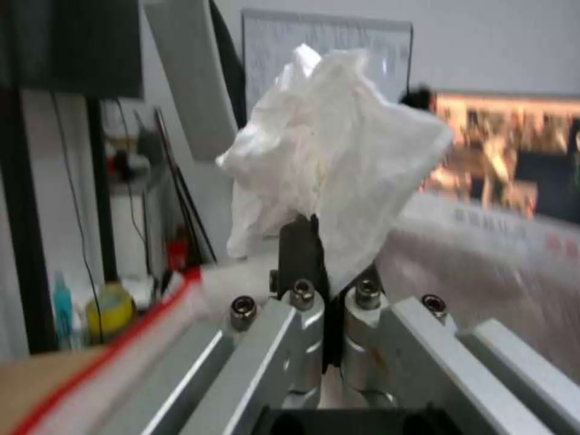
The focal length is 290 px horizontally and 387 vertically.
- What is the depth value of the spot at 485,159? [metres] Tell me briefly.
- 1.08 metres.
- Depth to the spot at 562,341, please. [metres] Tell me briefly.
- Depth: 0.19 metres.
- What distance is there between the spot at 116,374 and the spot at 221,142? [metres] Tell me briefly.
- approx 1.48 metres
- Which is the far one, the spot at 142,269 or the spot at 116,374? Answer in a sentence.
- My answer is the spot at 142,269.
- Give me the depth of the spot at 443,41. [metres] Answer in a sentence.
- It's 2.80 metres away.
- So which is further, the spot at 441,64 or the spot at 221,142? Answer in a sentence.
- The spot at 441,64 is further.
- Measure the straight-line distance from the spot at 562,341 to the spot at 142,269. [metres] Tell me briefly.
- Best guess: 1.79 metres.
